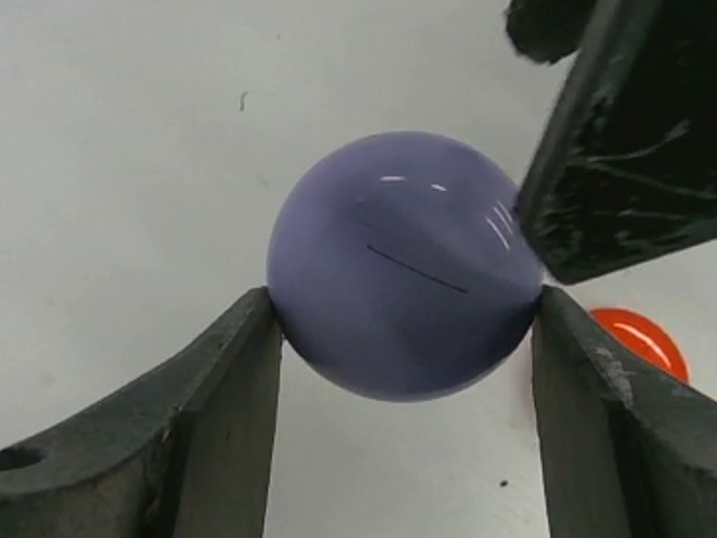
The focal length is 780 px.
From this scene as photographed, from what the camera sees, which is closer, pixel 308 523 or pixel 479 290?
pixel 479 290

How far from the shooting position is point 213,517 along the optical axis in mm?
101

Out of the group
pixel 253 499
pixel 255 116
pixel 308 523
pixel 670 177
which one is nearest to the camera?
pixel 670 177

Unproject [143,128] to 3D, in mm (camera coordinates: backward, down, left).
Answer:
(-301, -55, 82)

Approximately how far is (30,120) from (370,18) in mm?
141

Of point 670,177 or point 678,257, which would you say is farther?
point 678,257

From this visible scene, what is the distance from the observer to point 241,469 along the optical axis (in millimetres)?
116

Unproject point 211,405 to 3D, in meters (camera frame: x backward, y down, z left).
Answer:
(-0.098, 0.017, 0.018)

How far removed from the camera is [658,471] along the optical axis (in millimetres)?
76

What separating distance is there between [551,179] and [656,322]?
207 mm

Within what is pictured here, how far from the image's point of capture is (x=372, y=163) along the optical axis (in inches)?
5.05

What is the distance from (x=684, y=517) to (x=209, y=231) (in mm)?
234

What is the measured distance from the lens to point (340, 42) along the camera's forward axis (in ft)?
1.04

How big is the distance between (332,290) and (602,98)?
0.205 ft

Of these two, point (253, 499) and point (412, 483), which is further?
point (412, 483)

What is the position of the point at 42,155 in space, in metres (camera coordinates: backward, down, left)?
(-0.297, -0.043, 0.118)

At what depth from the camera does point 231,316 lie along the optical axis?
13.3 centimetres

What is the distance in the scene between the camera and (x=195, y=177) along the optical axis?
0.29 metres

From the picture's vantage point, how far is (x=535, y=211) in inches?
3.56

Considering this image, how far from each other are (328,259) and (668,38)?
69 mm

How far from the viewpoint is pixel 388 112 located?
0.30m

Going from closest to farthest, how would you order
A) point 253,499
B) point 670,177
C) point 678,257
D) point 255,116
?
point 670,177
point 253,499
point 678,257
point 255,116

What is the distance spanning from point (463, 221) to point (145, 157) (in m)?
0.20
